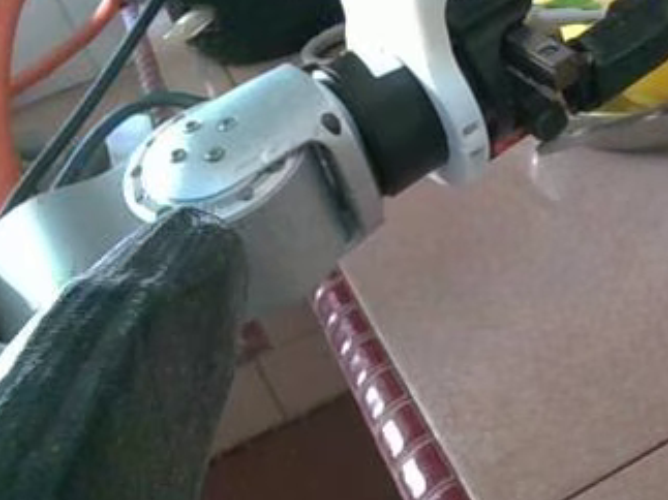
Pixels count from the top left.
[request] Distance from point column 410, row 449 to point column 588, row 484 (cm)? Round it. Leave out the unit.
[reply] 6
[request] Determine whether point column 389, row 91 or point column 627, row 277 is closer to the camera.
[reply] point column 389, row 91
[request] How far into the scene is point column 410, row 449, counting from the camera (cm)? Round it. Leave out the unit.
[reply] 28
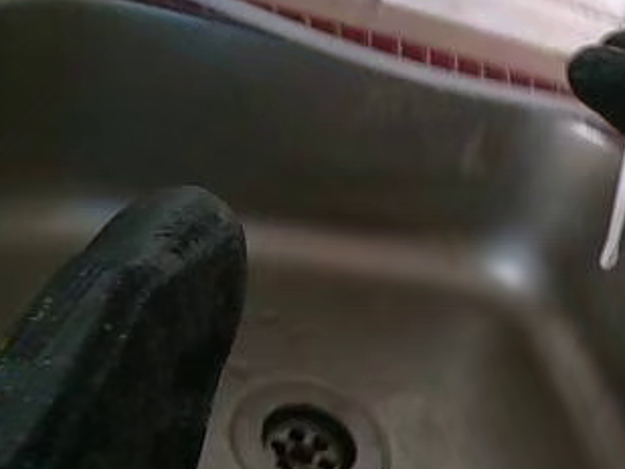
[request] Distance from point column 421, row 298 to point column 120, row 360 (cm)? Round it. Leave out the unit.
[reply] 49
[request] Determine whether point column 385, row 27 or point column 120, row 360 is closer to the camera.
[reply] point column 120, row 360
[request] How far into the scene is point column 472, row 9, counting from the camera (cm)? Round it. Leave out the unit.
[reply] 56
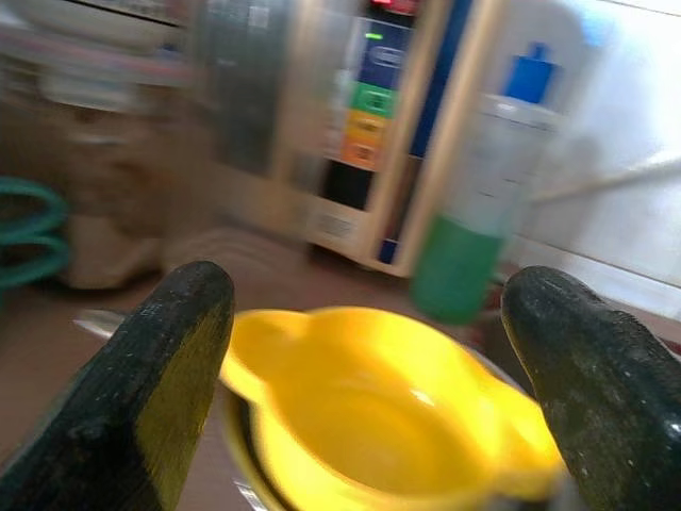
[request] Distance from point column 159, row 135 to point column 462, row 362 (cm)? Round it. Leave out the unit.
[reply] 20
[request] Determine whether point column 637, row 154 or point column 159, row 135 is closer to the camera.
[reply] point column 159, row 135
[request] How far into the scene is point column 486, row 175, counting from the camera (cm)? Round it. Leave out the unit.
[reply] 30
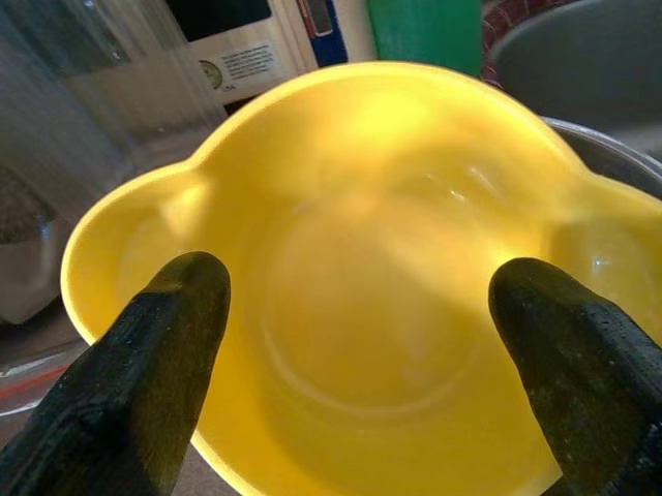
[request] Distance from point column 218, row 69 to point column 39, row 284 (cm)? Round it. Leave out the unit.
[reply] 15
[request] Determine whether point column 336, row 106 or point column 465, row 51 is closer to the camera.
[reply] point column 336, row 106
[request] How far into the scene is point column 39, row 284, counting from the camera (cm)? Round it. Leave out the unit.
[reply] 20
